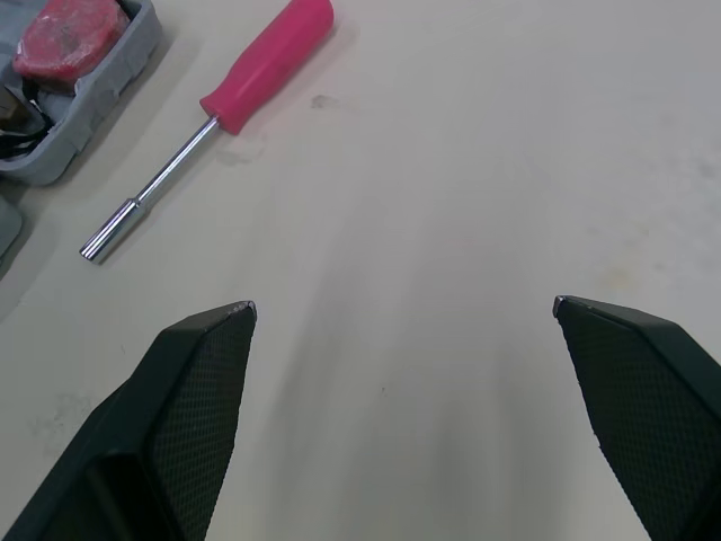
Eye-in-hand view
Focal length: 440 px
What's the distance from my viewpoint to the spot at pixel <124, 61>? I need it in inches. 9.1 inches.
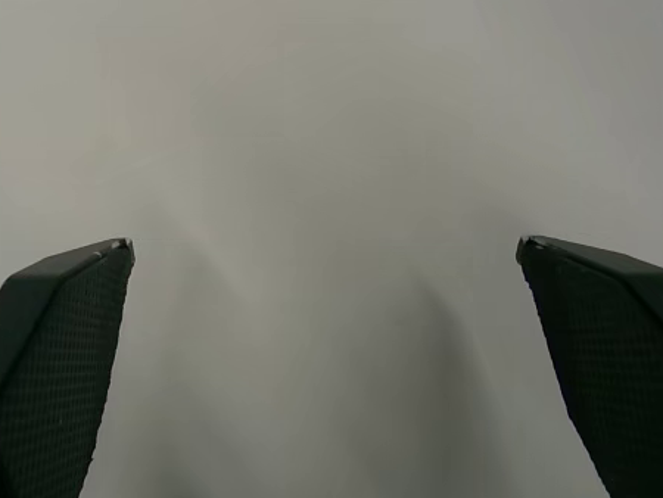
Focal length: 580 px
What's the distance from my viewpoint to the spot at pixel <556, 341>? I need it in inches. 3.7 inches.
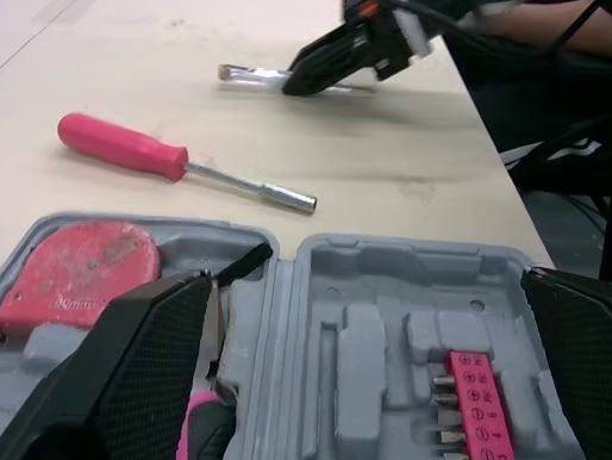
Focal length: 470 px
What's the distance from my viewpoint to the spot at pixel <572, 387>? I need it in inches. 3.1 inches.
